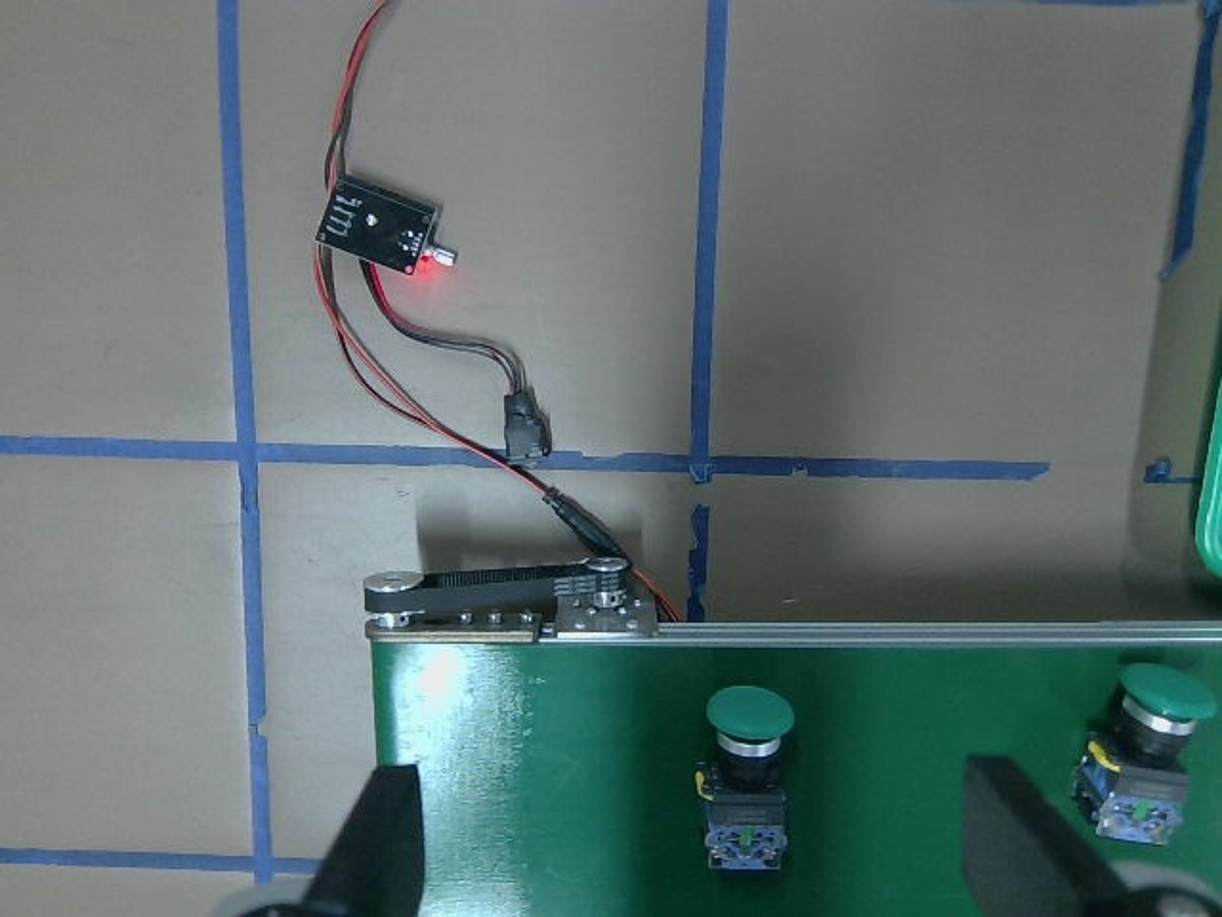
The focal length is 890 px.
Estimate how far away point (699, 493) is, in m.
0.476
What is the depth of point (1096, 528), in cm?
47.9
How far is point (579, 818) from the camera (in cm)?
42.6
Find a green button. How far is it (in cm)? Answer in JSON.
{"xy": [745, 711], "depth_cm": 40.5}
